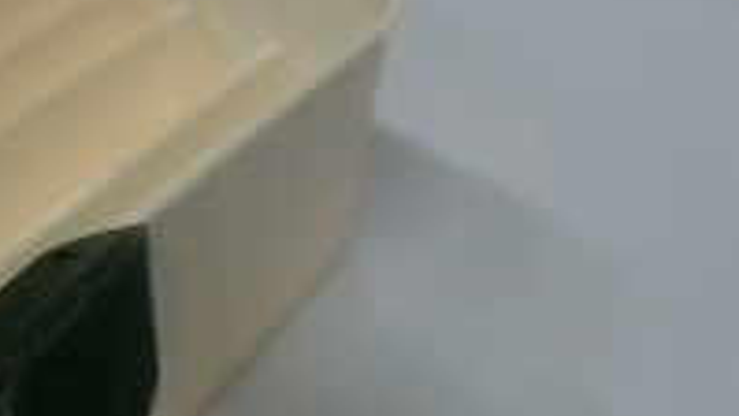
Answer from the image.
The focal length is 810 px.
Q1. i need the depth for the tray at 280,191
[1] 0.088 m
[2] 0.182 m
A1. 2

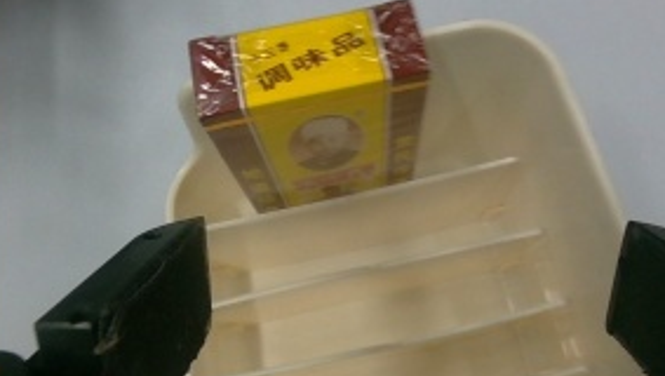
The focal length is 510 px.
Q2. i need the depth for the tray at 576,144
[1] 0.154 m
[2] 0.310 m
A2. 1

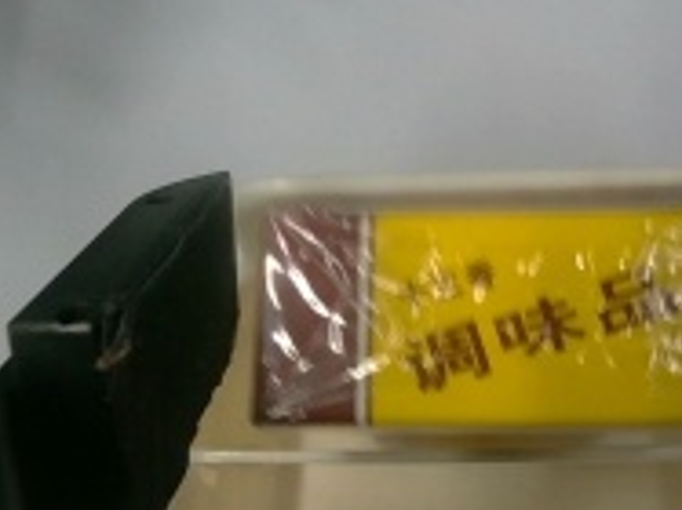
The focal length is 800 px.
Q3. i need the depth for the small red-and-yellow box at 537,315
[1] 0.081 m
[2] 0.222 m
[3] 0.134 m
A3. 1

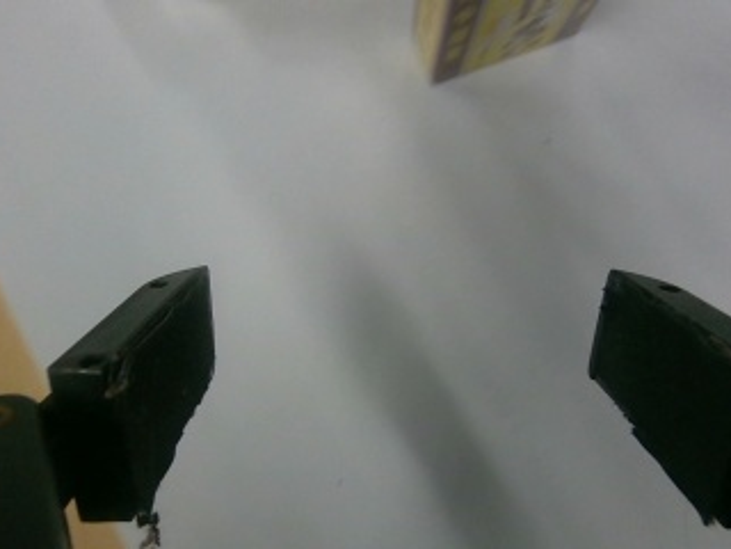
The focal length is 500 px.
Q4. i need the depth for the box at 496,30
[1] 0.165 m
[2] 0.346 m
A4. 1

